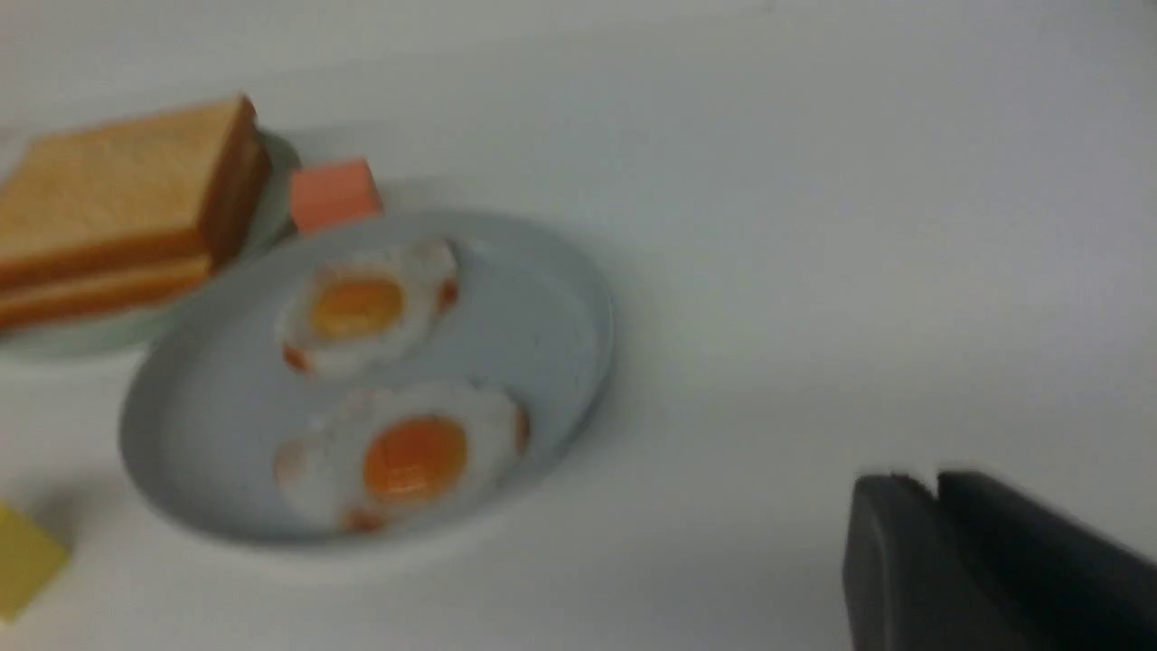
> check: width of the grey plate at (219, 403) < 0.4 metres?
Yes
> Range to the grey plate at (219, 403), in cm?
Approx. 32.6 centimetres
